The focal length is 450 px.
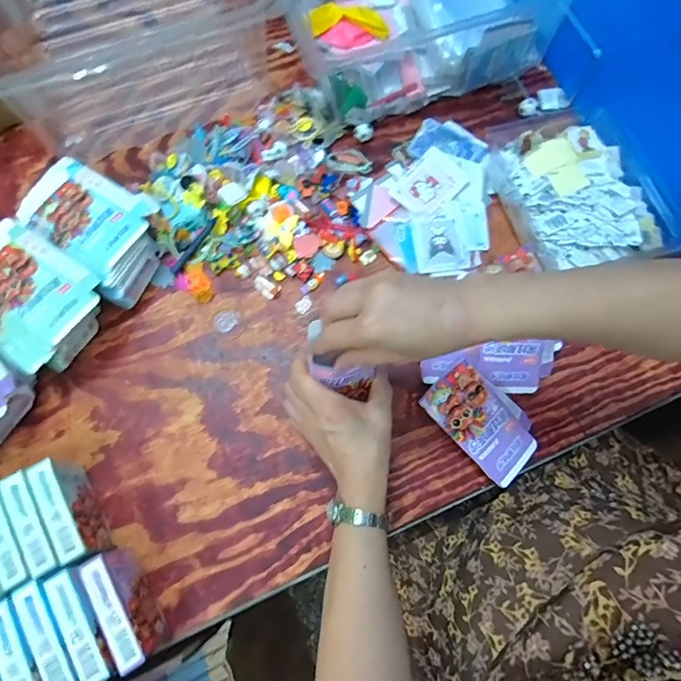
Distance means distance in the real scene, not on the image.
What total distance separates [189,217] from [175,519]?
342mm

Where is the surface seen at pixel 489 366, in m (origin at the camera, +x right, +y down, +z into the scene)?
(0.160, 0.028, 0.485)

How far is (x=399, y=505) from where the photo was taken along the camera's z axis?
1.483 ft

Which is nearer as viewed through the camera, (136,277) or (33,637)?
(33,637)

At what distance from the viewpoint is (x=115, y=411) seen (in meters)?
0.49

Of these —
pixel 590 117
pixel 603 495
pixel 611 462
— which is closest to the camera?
pixel 603 495

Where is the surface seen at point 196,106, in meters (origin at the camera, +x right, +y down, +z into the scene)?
(-0.198, -0.321, 0.618)

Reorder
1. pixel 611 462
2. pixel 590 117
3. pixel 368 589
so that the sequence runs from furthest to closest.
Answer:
pixel 590 117 > pixel 611 462 > pixel 368 589

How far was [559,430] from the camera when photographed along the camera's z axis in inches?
18.91

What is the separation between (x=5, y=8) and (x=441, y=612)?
0.92m

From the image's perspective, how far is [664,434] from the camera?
2.197 ft

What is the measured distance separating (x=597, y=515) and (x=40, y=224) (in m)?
0.62

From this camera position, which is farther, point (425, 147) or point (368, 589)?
point (425, 147)

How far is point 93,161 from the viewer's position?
0.59 metres

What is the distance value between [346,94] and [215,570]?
556 mm

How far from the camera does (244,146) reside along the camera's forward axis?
0.56m

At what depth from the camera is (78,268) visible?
473 millimetres

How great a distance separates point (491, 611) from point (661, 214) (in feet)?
1.47

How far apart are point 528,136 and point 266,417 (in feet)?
1.49

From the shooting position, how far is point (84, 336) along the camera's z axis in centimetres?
49.5

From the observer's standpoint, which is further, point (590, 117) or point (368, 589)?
point (590, 117)

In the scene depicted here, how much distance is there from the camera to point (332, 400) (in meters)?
0.40

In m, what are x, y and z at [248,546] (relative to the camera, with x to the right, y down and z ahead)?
(-0.091, 0.204, 0.447)
